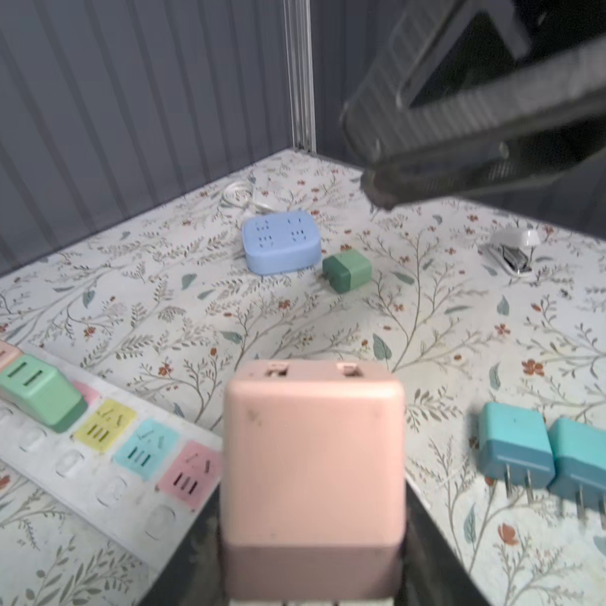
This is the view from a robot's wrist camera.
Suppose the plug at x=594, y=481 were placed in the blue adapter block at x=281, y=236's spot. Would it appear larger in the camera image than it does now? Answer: no
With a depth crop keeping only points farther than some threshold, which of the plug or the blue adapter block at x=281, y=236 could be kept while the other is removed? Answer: the blue adapter block
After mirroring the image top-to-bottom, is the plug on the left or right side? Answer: right
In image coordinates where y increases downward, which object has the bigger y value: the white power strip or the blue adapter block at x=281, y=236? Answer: the white power strip
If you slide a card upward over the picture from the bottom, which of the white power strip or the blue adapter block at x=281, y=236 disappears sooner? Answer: the white power strip
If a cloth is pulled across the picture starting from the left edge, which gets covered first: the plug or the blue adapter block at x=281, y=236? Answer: the blue adapter block
